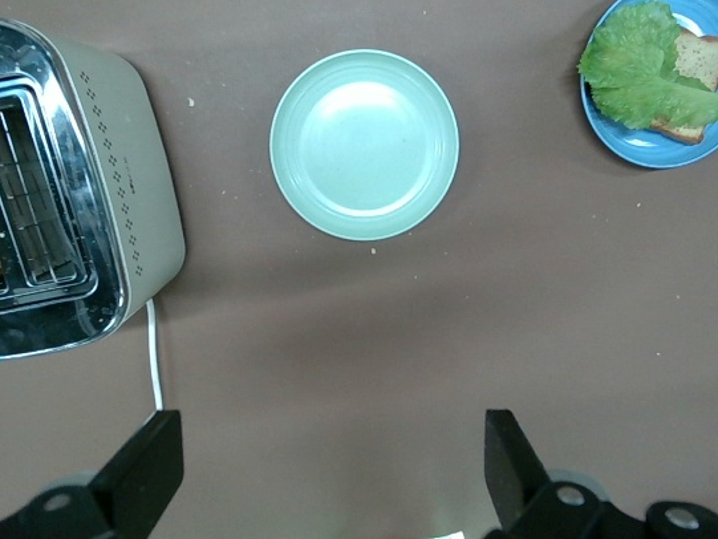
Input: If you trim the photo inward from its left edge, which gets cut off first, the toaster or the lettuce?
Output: the toaster
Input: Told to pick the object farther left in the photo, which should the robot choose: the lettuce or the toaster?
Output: the toaster
